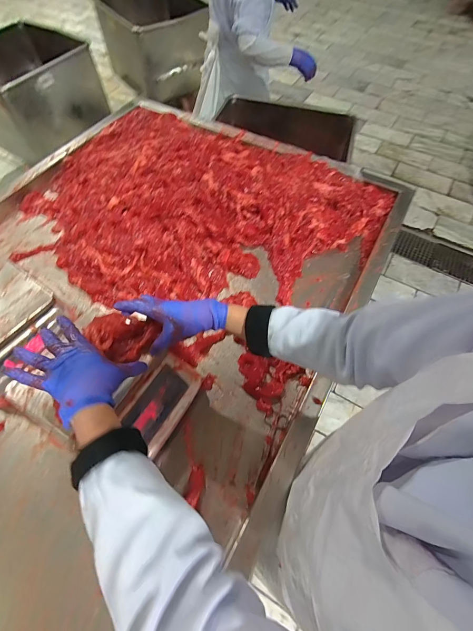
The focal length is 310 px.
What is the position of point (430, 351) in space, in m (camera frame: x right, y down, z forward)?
(0.184, 0.034, 0.291)

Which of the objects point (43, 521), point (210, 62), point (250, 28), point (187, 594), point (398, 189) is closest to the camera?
point (187, 594)

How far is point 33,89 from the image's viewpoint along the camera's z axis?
5.580ft

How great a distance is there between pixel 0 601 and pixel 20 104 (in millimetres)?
2199

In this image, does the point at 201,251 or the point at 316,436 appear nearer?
the point at 201,251

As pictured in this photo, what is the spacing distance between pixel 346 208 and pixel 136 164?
23.30 inches

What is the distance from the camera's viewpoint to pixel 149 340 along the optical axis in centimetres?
53.0

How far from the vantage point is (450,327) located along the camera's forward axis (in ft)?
0.906

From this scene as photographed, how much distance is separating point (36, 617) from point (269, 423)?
1.506 ft

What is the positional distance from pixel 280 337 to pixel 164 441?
29.3cm

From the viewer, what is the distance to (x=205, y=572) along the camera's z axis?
0.842ft

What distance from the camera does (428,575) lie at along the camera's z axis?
0.157m

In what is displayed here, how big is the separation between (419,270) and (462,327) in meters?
1.771

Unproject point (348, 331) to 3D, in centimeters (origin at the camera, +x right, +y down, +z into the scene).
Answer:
(14.7, 2.0, 40.4)

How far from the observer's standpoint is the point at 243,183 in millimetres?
837

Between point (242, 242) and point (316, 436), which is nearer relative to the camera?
point (242, 242)

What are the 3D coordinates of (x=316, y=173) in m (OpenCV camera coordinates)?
(0.235, -0.419, 0.906)

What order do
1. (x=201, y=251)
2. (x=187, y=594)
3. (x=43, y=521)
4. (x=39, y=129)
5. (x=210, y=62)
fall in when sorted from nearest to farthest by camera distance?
(x=187, y=594), (x=43, y=521), (x=201, y=251), (x=210, y=62), (x=39, y=129)

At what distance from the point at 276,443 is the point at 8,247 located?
2.792 ft

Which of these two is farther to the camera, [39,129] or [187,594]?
[39,129]

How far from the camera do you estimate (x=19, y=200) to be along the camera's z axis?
3.028ft

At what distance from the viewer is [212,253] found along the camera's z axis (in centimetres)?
80.3

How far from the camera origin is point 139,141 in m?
0.910
